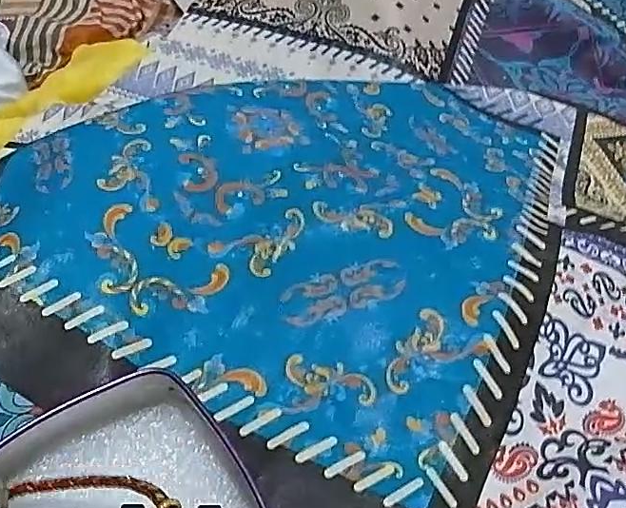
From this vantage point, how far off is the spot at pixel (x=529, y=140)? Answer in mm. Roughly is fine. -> Roughly 331 mm.
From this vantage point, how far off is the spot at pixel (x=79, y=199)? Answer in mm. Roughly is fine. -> Roughly 214 mm.
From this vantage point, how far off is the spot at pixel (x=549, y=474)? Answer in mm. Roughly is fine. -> Roughly 170 mm.
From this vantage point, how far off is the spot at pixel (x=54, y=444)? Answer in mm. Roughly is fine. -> Roughly 141 mm.
